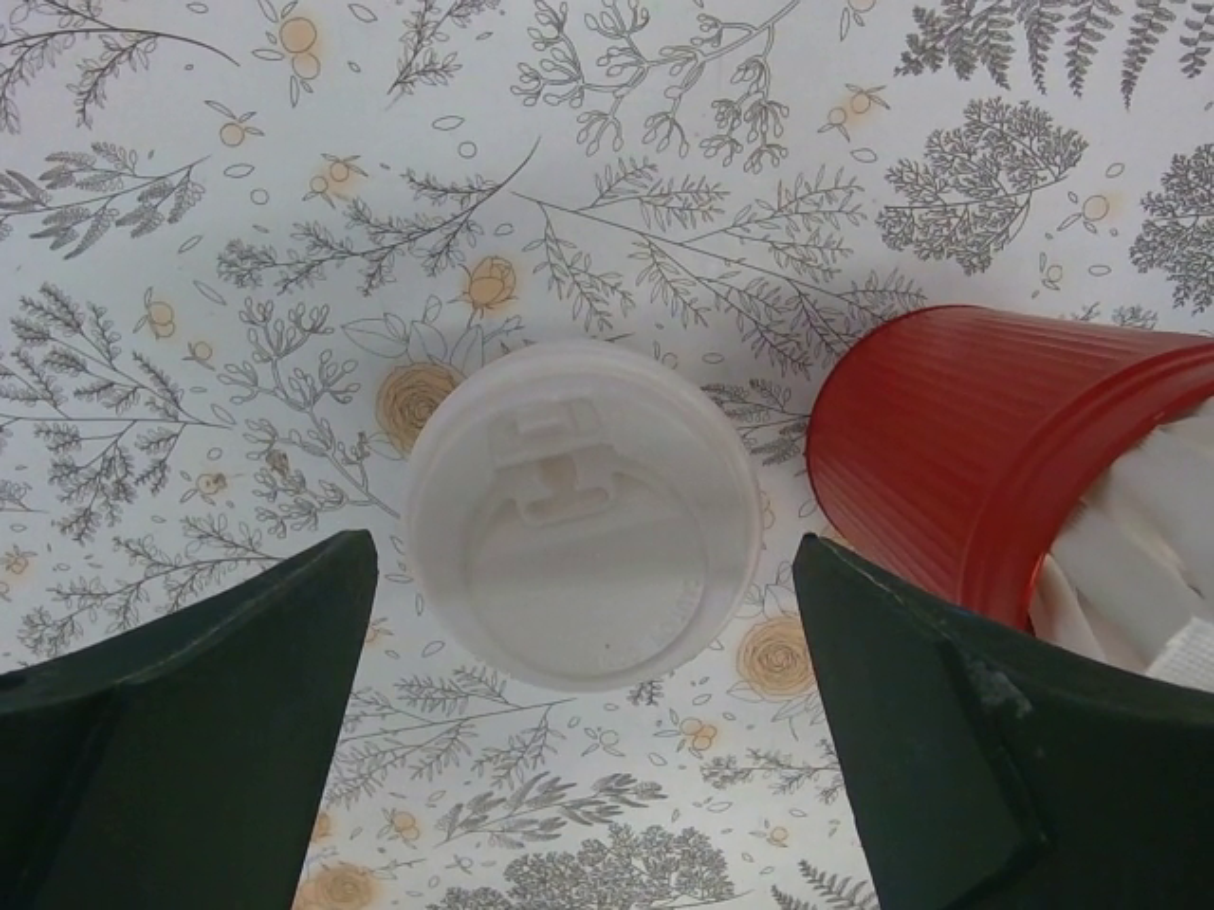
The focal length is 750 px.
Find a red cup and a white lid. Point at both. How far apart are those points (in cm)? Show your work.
Red cup: at (962, 427), depth ≈ 18.5 cm
White lid: at (583, 520), depth ≈ 17.1 cm
Offset in the image plane ≈ 9.7 cm
Depth offset = 18.5 − 17.1 = 1.4 cm
Distance = √(offset in the image plane² + depth offset²) = √(9.7² + 1.4²) = 9.8 cm
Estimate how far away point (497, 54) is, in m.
0.259
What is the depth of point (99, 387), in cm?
29.4
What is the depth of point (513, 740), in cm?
33.4
